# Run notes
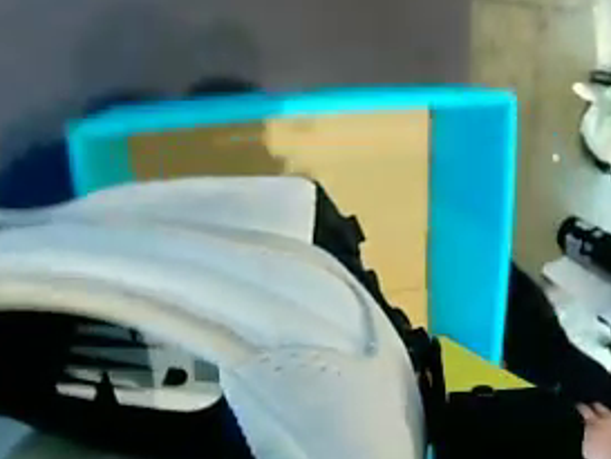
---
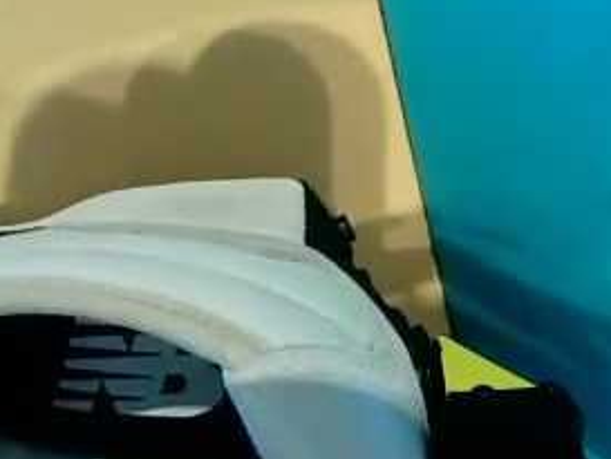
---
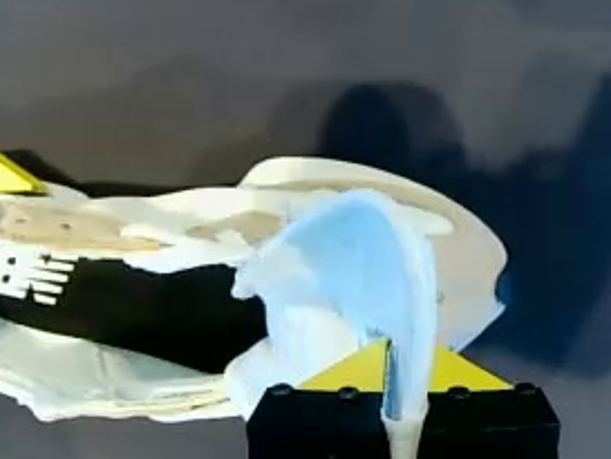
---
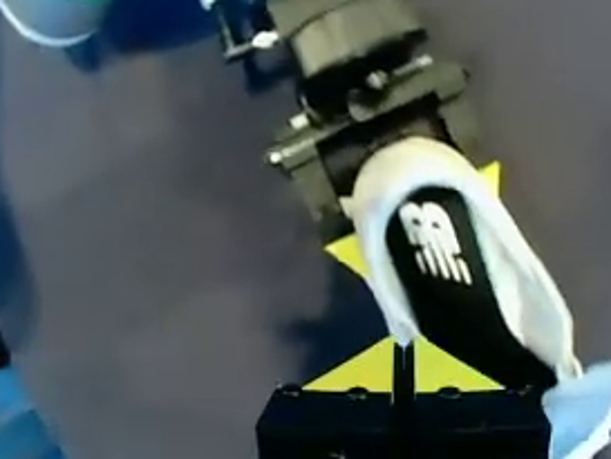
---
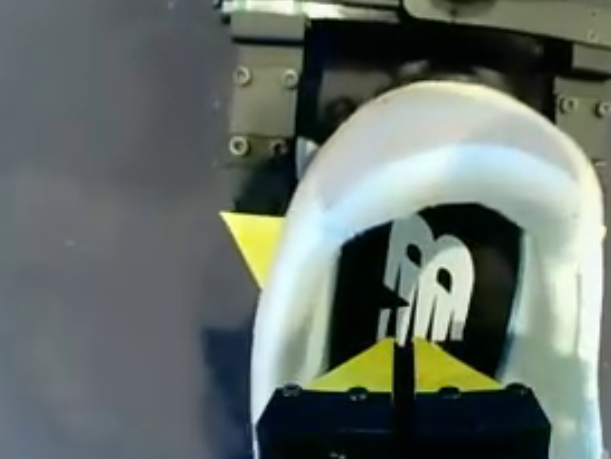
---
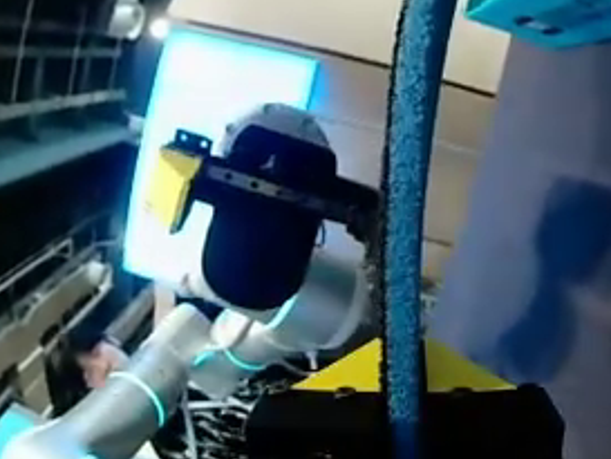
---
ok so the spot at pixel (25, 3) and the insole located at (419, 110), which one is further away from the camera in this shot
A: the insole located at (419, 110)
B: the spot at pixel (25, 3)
B
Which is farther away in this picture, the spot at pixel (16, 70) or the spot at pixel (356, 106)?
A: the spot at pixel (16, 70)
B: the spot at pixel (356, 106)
A
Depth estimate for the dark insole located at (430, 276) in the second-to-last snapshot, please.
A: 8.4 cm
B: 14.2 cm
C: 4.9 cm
B
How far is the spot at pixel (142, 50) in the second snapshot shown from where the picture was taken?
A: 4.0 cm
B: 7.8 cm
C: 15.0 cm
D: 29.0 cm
C
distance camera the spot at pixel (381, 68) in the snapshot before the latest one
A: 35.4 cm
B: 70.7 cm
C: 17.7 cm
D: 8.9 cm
C
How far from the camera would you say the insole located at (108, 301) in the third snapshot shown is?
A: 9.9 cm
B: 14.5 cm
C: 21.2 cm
C
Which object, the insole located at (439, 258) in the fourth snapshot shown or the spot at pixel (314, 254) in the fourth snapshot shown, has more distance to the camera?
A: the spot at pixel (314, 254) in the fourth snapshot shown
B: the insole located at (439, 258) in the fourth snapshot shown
A
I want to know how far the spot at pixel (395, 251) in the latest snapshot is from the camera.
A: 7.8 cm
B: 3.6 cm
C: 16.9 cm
A
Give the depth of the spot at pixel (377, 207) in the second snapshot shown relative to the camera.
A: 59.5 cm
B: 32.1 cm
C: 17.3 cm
C
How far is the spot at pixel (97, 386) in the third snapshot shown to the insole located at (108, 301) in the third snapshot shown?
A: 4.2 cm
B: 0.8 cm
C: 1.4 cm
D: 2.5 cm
A
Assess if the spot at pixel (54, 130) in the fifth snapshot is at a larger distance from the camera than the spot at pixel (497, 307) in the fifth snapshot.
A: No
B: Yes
B
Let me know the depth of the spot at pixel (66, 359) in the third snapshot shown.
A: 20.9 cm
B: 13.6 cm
A
